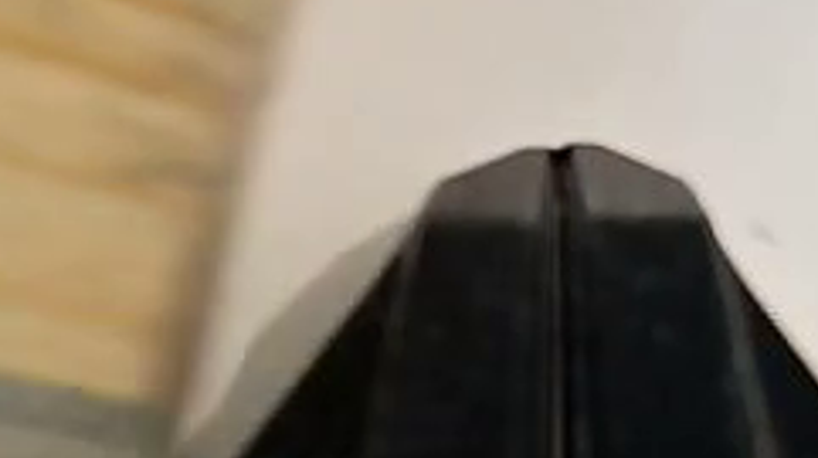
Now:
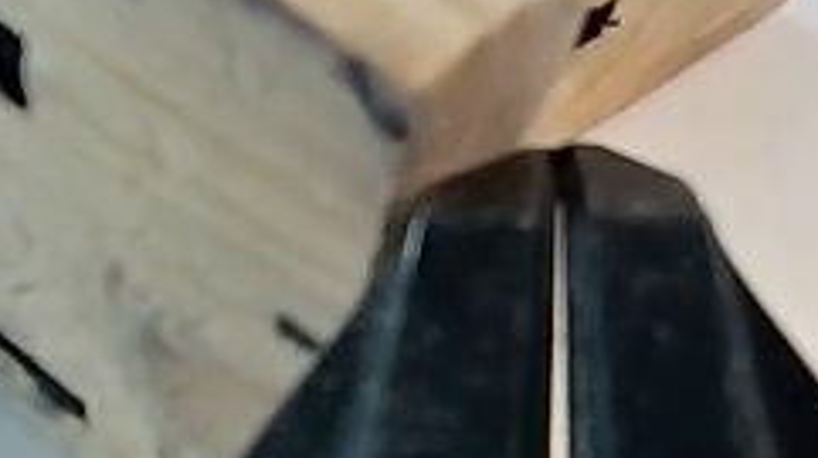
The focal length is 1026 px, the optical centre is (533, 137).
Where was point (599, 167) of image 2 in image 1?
on the gripper
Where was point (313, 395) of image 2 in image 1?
on the gripper
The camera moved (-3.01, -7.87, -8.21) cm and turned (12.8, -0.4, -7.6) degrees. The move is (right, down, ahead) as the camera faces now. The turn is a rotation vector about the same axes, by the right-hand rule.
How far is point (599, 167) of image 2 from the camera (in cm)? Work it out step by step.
Same point in image 1: it moves with the camera, so can't triangulate
Depth ≈ 8.8 cm
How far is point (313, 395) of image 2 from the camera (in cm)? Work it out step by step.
Same point in image 1: it moves with the camera, so can't triangulate
Depth ≈ 6.7 cm
